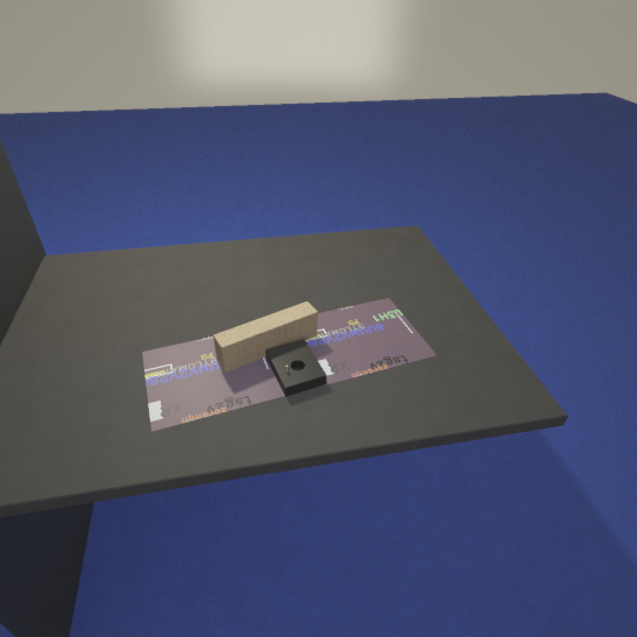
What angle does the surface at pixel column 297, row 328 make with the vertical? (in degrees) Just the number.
0
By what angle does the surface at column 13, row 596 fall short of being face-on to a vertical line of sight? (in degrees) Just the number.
90
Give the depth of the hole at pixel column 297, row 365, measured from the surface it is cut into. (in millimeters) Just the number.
19
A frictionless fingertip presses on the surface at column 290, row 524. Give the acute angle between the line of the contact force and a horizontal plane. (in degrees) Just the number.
90
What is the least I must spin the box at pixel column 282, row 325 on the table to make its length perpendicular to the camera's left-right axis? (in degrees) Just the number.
56
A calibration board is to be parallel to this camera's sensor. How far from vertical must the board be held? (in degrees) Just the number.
39
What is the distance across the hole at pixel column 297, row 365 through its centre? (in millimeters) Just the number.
27
